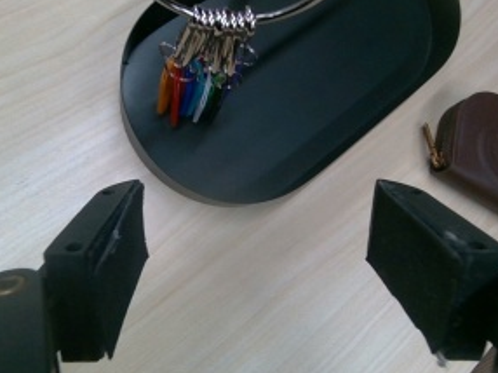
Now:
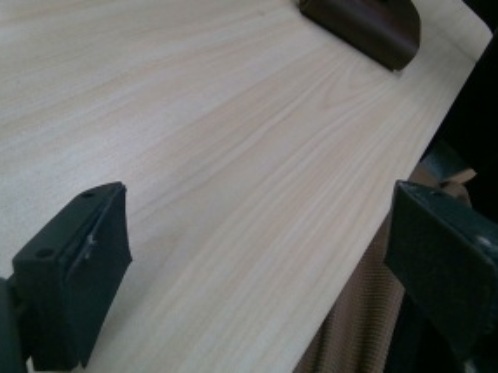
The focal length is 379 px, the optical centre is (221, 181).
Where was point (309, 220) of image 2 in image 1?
out of view
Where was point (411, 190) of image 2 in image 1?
on the gripper
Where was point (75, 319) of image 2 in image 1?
on the gripper
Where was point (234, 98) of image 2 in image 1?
[350, 298]
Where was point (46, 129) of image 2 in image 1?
[224, 357]
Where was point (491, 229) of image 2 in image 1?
on the gripper
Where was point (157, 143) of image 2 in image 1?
[290, 354]
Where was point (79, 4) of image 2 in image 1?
[243, 234]
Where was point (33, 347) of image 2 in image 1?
on the gripper
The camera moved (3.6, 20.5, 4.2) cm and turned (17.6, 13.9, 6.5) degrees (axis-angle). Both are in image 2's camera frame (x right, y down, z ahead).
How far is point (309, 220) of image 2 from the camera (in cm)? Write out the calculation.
Same point in image 1: out of view, so can't triangulate
Estimated depth ≈ 19.2 cm
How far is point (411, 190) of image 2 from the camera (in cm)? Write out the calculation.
Same point in image 1: it moves with the camera, so can't triangulate
Estimated depth ≈ 9.2 cm
